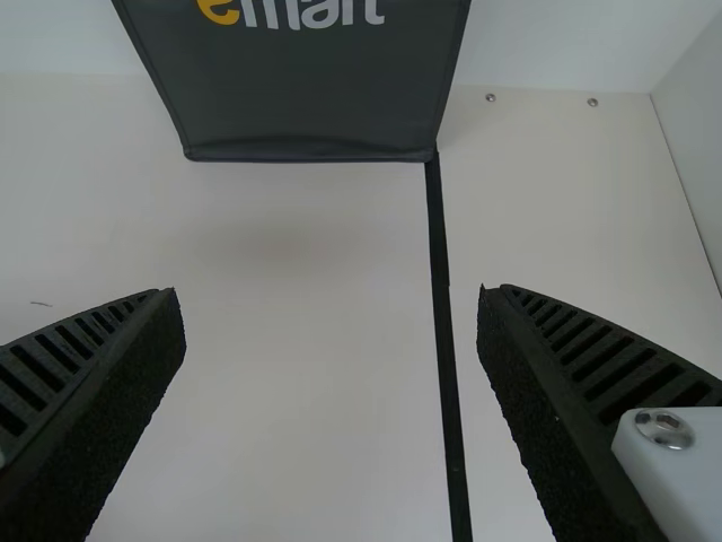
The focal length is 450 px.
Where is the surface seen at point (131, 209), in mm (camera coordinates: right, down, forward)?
(-258, -68, 493)

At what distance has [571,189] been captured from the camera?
0.532 meters

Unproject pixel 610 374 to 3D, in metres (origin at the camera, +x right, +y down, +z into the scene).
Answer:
(0.044, 0.018, 0.077)

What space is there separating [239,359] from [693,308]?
0.482m

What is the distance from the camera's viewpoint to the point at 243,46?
38.1 centimetres

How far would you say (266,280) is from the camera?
0.464 metres

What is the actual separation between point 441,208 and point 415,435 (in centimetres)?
25.0

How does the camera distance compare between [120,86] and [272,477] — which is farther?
[120,86]

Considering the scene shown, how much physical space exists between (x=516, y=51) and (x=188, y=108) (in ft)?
1.303

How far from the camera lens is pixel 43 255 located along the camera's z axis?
465 mm

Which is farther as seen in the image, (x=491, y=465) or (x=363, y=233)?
(x=363, y=233)

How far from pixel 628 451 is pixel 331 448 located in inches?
14.47

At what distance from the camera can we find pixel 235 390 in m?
0.416

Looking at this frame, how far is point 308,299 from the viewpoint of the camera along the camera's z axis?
457mm

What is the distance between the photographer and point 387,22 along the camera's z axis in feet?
1.191

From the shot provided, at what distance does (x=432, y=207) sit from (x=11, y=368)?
46.7cm

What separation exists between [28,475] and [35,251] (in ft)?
1.662

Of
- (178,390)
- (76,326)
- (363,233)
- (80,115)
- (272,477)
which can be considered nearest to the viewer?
(76,326)

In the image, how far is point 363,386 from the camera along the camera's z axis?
0.423 metres

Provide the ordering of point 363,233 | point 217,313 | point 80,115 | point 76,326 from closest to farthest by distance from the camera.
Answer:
point 76,326 → point 217,313 → point 363,233 → point 80,115

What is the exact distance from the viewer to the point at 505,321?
96mm

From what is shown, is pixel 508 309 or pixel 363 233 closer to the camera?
pixel 508 309

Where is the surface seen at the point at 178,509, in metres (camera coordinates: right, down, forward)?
(-0.155, 0.203, 0.372)
